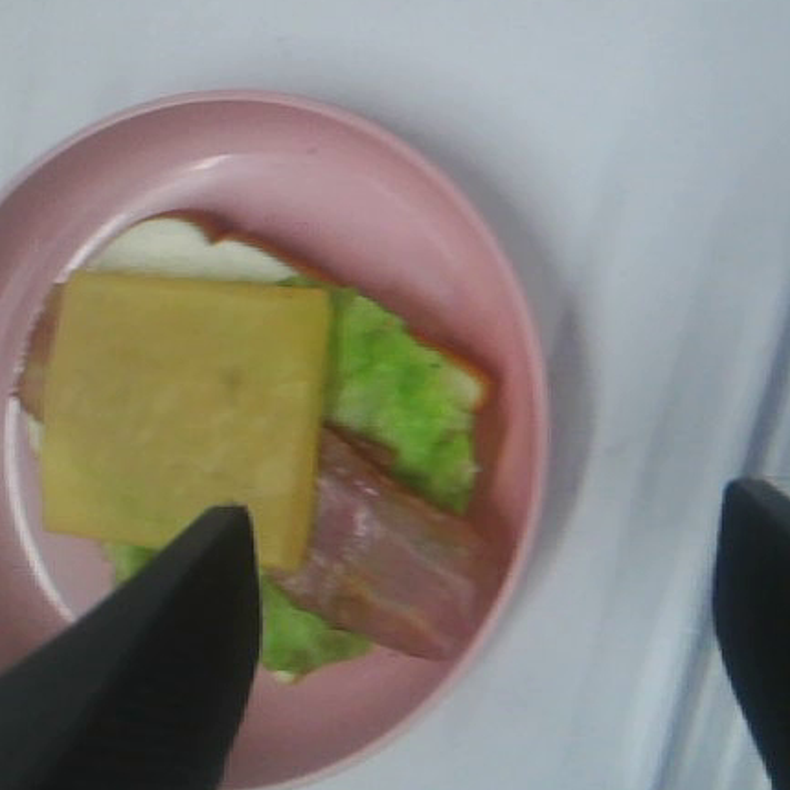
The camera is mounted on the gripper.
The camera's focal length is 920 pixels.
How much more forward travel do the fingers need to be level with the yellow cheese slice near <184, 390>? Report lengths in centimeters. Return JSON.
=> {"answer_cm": 14.6}
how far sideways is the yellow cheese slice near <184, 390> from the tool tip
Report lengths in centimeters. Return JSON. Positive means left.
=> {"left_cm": 8.0}
